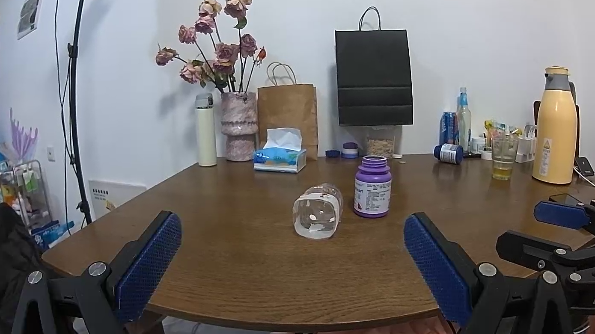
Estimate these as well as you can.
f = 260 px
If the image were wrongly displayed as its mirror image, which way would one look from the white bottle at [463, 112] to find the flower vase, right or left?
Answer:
Right
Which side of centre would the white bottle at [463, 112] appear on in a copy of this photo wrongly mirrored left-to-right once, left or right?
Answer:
Left
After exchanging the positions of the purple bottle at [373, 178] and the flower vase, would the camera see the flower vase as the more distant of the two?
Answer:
No
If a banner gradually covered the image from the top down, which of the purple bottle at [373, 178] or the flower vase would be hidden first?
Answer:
The flower vase
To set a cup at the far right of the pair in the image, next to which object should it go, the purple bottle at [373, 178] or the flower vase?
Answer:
The purple bottle
